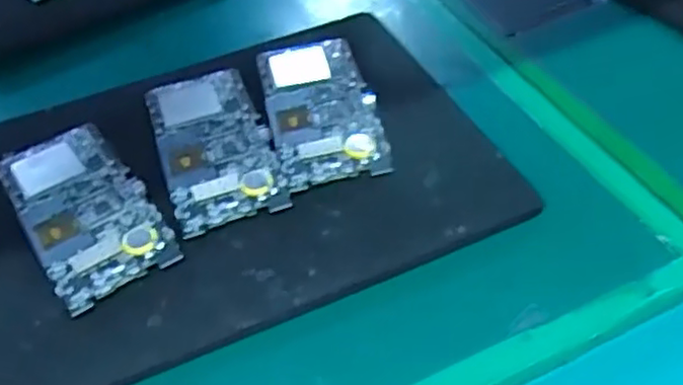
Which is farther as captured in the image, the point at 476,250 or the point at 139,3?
the point at 139,3

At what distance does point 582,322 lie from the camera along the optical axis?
385mm

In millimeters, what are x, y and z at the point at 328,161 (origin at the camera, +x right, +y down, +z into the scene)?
(-8, -20, 456)

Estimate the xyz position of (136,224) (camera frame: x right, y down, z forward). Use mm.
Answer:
(-128, 20, 430)

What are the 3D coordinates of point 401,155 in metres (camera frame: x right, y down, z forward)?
(0.040, -0.025, 0.461)

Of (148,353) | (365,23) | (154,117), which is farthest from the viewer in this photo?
(365,23)

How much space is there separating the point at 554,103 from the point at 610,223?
11.4 cm

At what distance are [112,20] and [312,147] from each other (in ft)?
0.85

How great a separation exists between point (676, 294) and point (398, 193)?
17.3 cm

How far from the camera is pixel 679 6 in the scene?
559 millimetres

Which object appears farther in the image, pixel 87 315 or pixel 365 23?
pixel 365 23

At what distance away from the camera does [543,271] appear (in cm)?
40.6

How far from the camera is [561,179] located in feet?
1.46

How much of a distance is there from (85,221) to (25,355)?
3.53 inches

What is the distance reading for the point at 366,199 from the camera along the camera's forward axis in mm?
440

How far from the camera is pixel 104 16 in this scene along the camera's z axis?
611 mm

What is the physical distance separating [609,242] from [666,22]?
236 millimetres

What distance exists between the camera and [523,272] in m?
0.41

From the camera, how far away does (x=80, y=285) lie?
1.307 feet

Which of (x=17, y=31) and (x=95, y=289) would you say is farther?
(x=17, y=31)

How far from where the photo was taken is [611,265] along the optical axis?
408mm

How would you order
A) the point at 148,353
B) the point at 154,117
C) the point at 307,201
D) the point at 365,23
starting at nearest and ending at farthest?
the point at 148,353 < the point at 307,201 < the point at 154,117 < the point at 365,23
